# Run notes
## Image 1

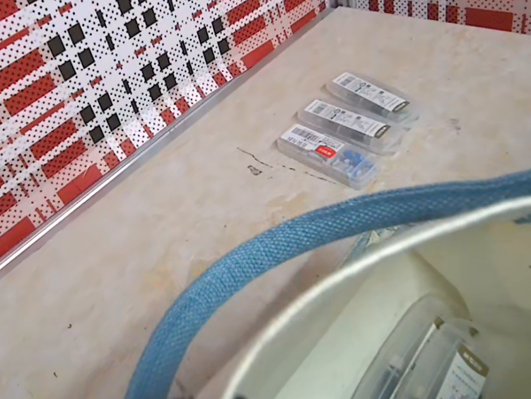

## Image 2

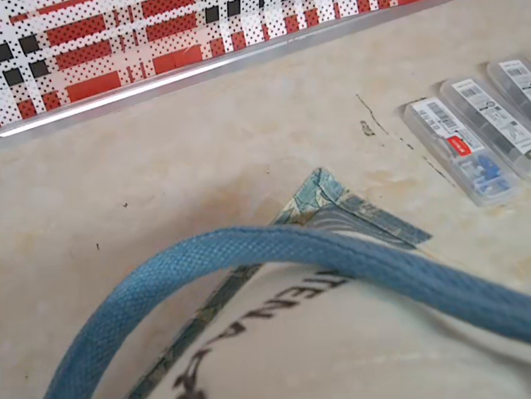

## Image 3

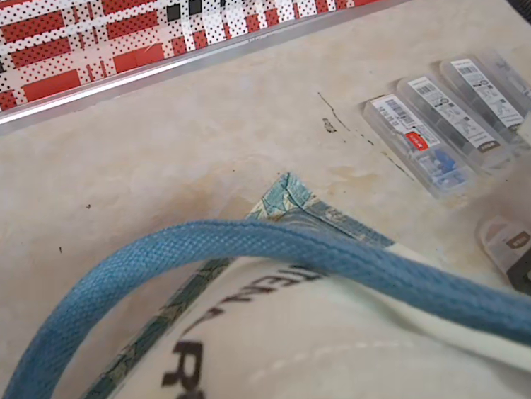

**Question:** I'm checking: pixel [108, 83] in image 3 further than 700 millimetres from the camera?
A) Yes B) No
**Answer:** B)

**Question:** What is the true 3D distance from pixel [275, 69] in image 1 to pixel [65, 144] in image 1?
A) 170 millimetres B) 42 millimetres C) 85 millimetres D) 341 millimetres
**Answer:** D)

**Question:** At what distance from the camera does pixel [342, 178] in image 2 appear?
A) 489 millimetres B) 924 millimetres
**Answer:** A)

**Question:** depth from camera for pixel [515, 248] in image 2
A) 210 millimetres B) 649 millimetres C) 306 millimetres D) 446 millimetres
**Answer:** D)

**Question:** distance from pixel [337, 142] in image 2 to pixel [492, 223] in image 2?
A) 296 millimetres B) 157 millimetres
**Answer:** B)

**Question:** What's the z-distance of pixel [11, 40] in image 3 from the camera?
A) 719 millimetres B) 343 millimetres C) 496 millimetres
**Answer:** C)

